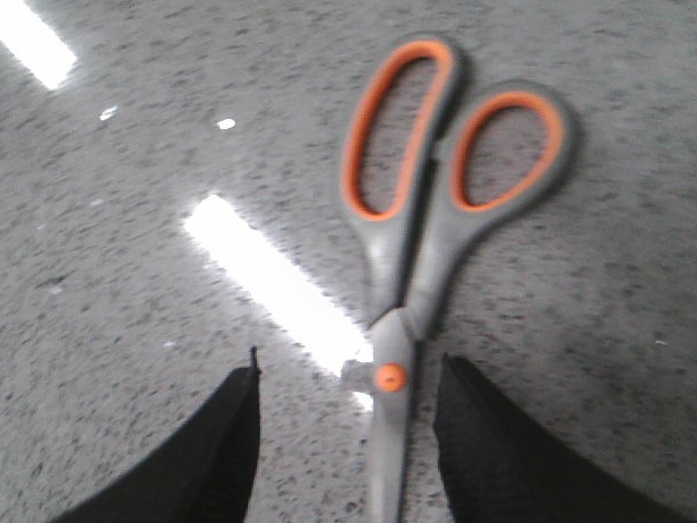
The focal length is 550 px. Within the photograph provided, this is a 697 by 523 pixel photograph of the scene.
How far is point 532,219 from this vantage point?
193 mm

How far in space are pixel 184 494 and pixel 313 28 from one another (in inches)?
7.40

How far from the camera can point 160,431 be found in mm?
220

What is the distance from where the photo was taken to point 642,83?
0.619 ft

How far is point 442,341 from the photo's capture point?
7.79 inches

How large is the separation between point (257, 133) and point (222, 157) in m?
0.017

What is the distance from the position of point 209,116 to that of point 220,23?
0.125 ft

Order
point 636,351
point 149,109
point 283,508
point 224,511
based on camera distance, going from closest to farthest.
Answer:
point 224,511 < point 636,351 < point 283,508 < point 149,109

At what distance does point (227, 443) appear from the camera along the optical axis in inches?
3.45

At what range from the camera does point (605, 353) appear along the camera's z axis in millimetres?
186

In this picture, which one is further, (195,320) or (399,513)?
(195,320)

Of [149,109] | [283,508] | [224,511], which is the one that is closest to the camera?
[224,511]

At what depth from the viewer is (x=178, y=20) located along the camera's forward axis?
0.229m

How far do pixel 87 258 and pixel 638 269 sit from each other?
210 millimetres

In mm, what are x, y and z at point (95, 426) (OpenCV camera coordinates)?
(-102, 66, 226)

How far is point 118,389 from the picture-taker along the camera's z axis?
22.5cm

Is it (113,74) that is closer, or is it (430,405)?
(430,405)

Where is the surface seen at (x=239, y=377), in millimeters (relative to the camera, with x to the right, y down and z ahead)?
(-21, 22, 107)

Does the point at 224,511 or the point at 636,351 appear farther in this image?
the point at 636,351

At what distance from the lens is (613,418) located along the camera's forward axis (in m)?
0.185

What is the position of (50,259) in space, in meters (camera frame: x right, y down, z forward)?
(-0.125, -0.001, 0.235)

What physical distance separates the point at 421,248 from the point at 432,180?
24mm

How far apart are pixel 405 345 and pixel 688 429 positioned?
0.093 meters
